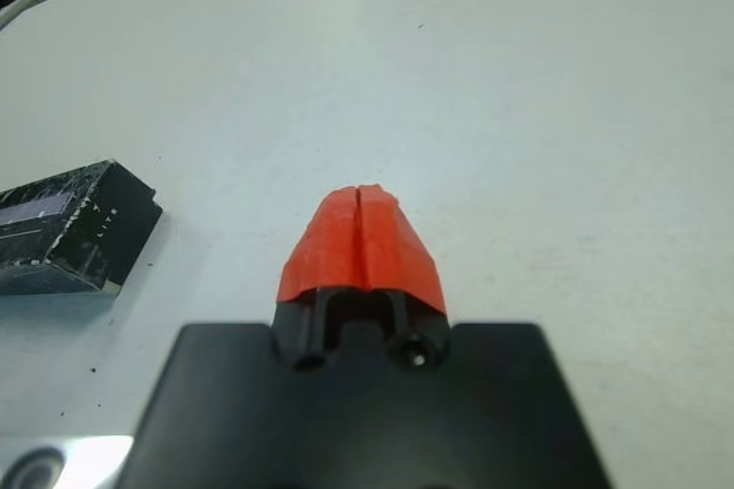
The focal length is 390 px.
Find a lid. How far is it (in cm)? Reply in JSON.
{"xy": [49, 226], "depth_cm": 16.6}
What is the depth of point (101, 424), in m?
0.139
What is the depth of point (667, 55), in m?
0.153
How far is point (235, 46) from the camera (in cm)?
30.3
